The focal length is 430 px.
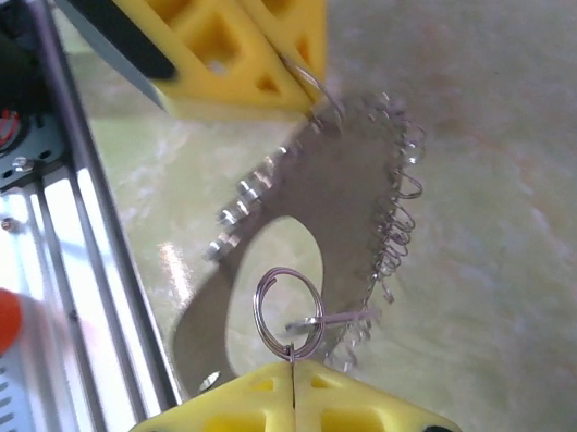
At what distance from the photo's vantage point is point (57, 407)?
0.940ft

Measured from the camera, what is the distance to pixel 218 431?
0.237 ft

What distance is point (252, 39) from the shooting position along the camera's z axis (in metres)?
0.093

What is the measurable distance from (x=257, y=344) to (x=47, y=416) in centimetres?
15.5

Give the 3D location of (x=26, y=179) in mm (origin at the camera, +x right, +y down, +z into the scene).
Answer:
(-215, -30, 343)

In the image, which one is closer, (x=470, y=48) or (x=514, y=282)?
(x=514, y=282)

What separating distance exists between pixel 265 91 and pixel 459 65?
0.260 meters

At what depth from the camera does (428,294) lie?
0.265 metres

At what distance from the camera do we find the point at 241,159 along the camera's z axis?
0.317 metres

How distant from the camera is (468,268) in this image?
0.869ft

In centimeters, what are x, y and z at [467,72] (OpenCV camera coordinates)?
(12.9, -10.4, 30.6)

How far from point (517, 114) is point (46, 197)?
0.362 m

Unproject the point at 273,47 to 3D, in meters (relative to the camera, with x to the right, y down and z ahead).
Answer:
(-0.003, -0.038, 0.096)

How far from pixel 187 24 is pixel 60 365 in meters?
0.290

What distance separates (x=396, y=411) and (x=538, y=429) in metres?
0.222

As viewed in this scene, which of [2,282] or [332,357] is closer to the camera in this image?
[332,357]

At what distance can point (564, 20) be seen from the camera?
30.4cm

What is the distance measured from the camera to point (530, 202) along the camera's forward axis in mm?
270

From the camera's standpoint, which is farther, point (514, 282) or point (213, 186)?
point (213, 186)

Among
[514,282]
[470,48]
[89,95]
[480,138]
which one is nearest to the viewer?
[514,282]

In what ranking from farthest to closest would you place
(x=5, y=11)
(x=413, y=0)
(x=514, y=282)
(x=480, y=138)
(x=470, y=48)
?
1. (x=5, y=11)
2. (x=413, y=0)
3. (x=470, y=48)
4. (x=480, y=138)
5. (x=514, y=282)

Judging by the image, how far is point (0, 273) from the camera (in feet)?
1.068

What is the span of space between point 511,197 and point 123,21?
0.262 m
